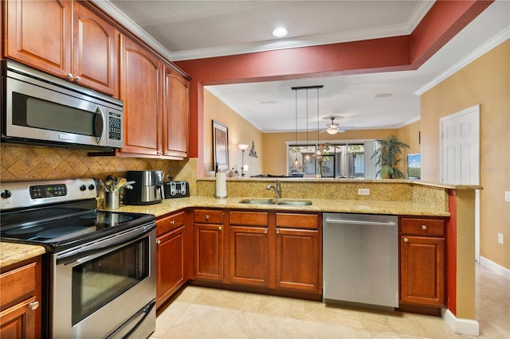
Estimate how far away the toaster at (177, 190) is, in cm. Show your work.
Edges: (163, 189), (189, 189)
Real size ≈ 29.5 cm
Size in the image = 189 − 163 = 26 px
Focal length ≈ 250 px
Distance from the camera = focal length × real size / size in the image = 250 × 29.5 / 26 = 283.7 cm
